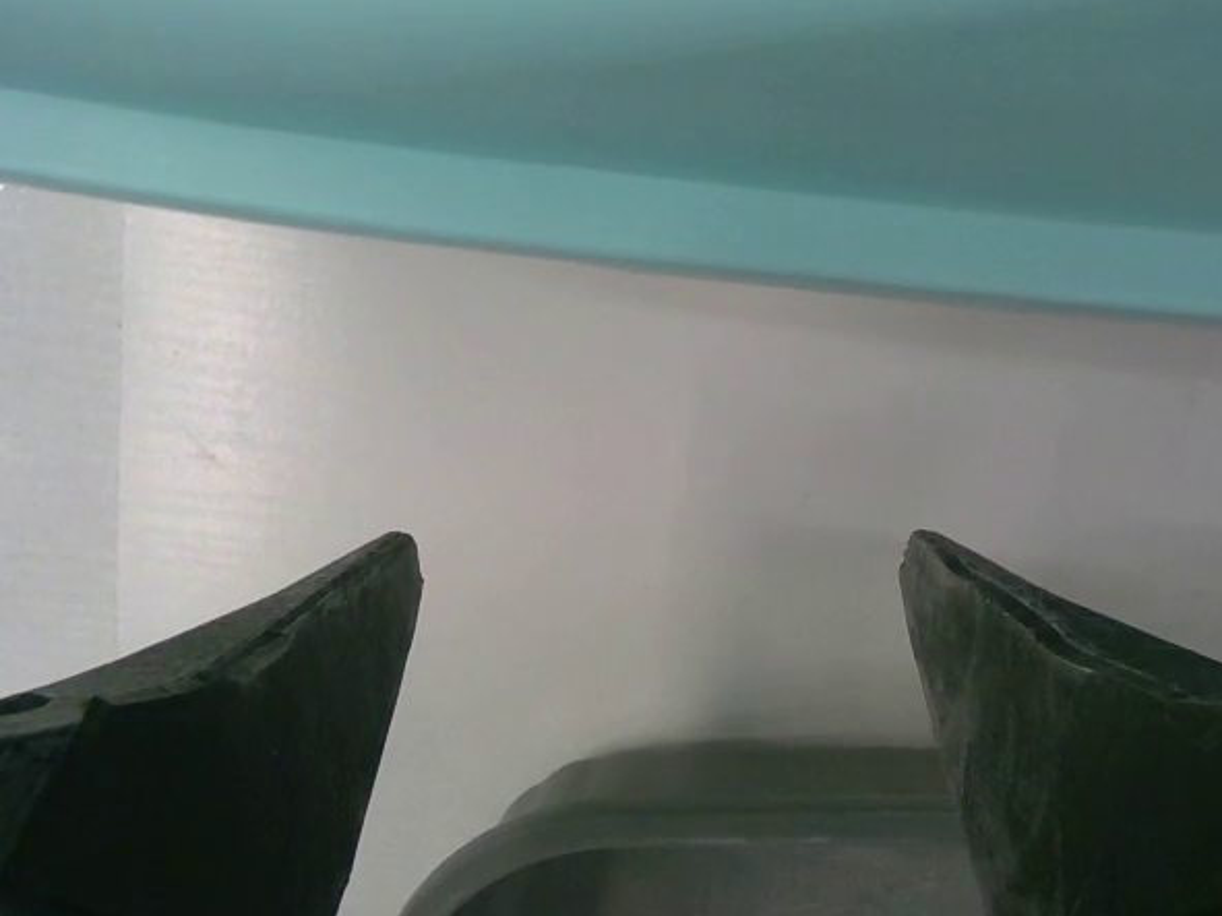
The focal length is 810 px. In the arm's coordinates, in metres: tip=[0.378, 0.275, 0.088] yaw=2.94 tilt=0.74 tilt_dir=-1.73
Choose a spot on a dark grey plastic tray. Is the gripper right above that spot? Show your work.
Dark grey plastic tray: pixel (770, 886)
Spot straight below the gripper: (667, 477)
Offset right in the image ≈ 0.033 m
Offset up in the image ≈ -0.125 m
Image right, in the arm's axes = (cos(yaw), sin(yaw)) = (cos(2.94), sin(2.94)) = (-0.980, 0.200)
Image up, in the arm's axes = (-sin(yaw), cos(yaw)) = (-0.200, -0.980)
Move = offset right × image right + offset up × image up = 0.033 × (-0.980, 0.200) + (-0.125) × (-0.200, -0.980) = (-0.007, 0.129) m
Goal = tip + move = (0.378, 0.275) + (-0.007, 0.129) = (0.371, 0.404) m
Distance to move = √((-0.007)² + 0.129²) = 0.129 m
Lined up (within 0.02 m)? 0.129 ≥ 0.02, so no
